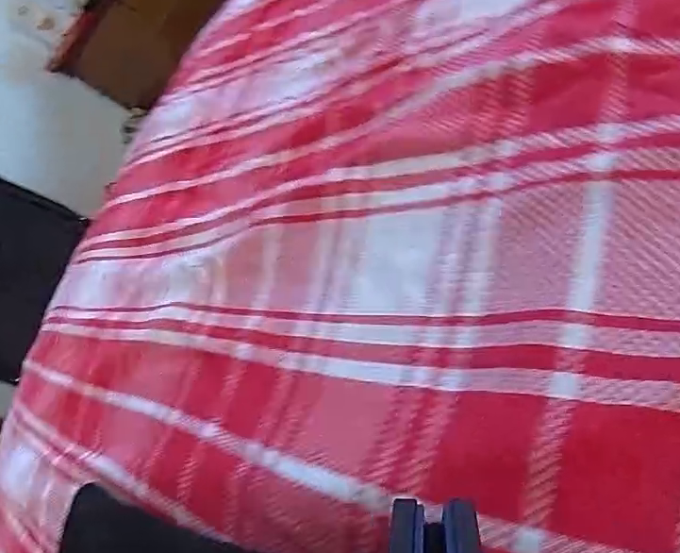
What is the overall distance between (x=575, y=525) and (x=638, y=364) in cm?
4.1

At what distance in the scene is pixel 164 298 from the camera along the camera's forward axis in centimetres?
33.1

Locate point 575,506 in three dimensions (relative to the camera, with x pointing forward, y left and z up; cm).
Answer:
(11.6, -5.3, -5.1)

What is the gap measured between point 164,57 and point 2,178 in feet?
2.342

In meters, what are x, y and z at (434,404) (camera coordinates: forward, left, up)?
(0.161, -0.027, -0.036)

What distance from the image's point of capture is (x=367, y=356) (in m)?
0.191

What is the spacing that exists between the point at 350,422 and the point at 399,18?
0.236 meters

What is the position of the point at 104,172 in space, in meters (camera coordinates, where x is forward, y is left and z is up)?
(2.032, 0.889, 0.408)

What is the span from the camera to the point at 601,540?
0.352 ft

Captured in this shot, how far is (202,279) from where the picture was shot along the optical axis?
1.004 ft

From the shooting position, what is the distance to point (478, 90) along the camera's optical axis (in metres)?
0.216

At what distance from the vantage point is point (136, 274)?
38.2 centimetres

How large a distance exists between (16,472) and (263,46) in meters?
0.385

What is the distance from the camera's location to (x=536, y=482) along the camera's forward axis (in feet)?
0.412

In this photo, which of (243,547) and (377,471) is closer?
(377,471)

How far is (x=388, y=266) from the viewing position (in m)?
0.206

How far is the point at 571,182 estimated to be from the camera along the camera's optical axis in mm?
162

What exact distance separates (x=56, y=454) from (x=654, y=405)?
0.364 metres

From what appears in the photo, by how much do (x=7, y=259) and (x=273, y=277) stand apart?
1795 millimetres

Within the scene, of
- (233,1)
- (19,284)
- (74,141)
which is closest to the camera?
(233,1)

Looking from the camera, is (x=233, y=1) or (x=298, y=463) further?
(x=233, y=1)

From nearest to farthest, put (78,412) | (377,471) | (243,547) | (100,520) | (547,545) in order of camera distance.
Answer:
1. (547,545)
2. (377,471)
3. (243,547)
4. (100,520)
5. (78,412)
